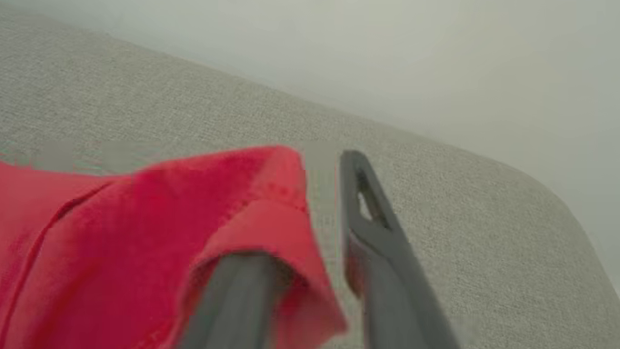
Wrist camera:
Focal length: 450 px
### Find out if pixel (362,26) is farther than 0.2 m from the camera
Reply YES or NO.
YES

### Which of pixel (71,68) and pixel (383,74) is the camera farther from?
Pixel (383,74)

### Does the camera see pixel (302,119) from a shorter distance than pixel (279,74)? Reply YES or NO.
YES

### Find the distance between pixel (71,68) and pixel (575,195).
Approx. 0.588 m

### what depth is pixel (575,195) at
Approx. 0.572 m

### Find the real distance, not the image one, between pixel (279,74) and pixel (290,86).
Approx. 0.020 m

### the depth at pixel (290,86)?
Approx. 0.532 m

